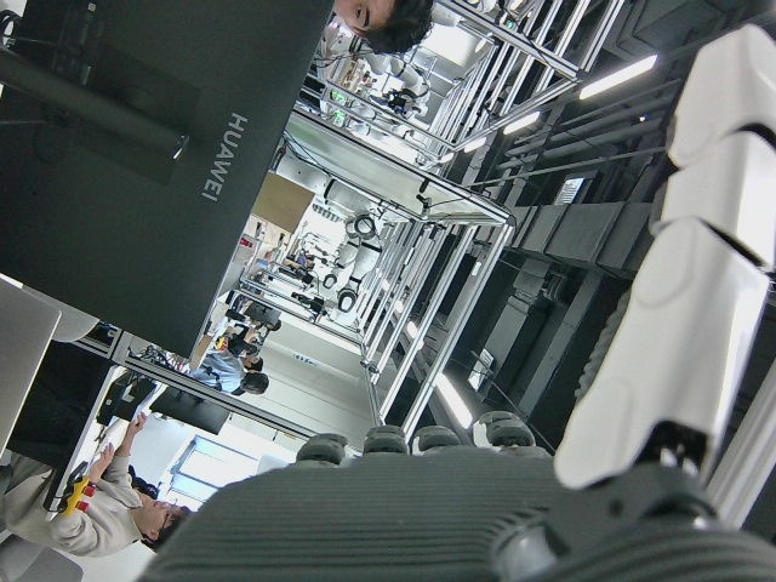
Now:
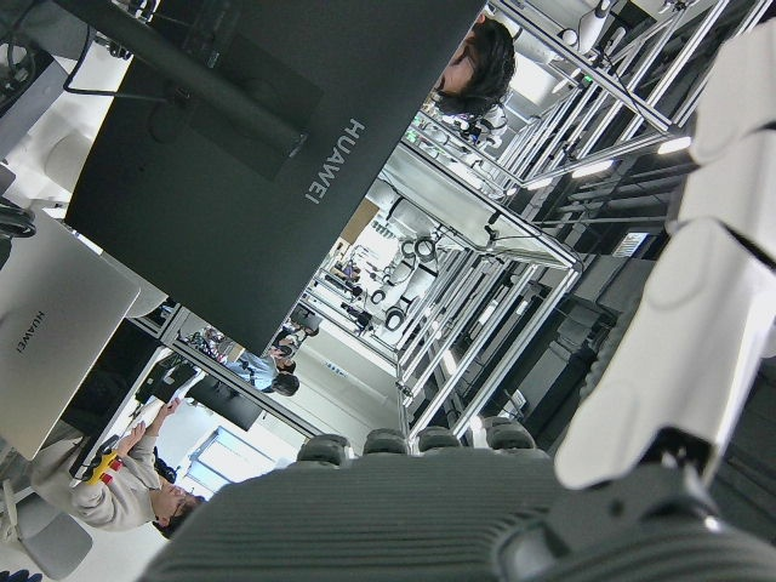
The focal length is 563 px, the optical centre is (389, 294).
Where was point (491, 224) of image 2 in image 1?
[422, 193]
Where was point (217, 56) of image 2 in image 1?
[89, 69]
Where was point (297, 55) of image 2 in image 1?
[168, 58]
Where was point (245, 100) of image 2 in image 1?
[120, 110]
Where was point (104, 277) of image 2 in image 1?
[22, 305]
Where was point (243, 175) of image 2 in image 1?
[137, 183]
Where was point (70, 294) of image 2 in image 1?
out of view
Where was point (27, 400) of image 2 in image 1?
out of view
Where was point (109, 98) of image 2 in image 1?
out of view
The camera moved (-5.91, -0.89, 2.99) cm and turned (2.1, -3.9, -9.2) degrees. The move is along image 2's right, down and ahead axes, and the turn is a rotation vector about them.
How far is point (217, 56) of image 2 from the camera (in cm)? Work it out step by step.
In image 1: (89, 69)
Lens distortion: small
With the camera's turn undone = (89, 69) rotated by (-2.1, 3.9, 9.2) degrees = (176, 59)
Parallax in x = 176 - 217 = -41 px
Pixels from centre = 176 - 389 = -213 px
Depth = (focal length × move right - pixels from centre × move ahead) / parallax = (563 × (-5.91) - (-213) × 2.99) / (-41) = (-3327.33 - (-636.87)) / (-41) = -2690.46 / (-41) = 65.6 cm
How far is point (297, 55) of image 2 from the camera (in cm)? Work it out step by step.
In image 1: (168, 58)
Lens distortion: small
With the camera's turn undone = (168, 58) rotated by (-2.1, 3.9, 9.2) degrees = (251, 59)
Parallax in x = 251 - 297 = -46 px
Pixels from centre = 251 - 389 = -138 px
Depth = (focal length × move right - pixels from centre × move ahead) / parallax = (563 × (-5.91) - (-138) × 2.99) / (-46) = (-3327.33 - (-412.62)) / (-46) = -2914.71 / (-46) = 63.4 cm
